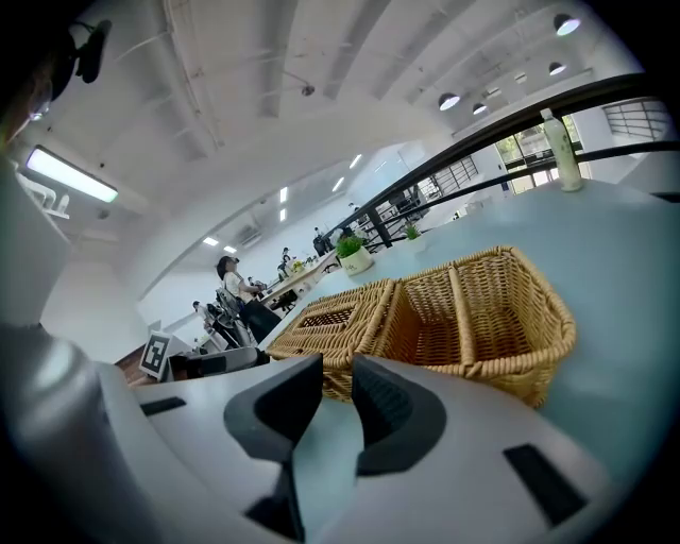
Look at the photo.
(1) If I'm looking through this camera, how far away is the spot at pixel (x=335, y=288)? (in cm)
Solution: 62.4 centimeters.
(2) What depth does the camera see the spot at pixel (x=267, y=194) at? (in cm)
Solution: 236.0 centimeters.
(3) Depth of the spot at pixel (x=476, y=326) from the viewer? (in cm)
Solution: 14.9 centimeters.
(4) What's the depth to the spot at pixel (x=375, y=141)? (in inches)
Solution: 118.3 inches.
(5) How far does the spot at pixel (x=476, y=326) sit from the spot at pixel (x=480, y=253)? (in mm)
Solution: 85 millimeters.
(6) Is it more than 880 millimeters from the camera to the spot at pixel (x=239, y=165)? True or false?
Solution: True.
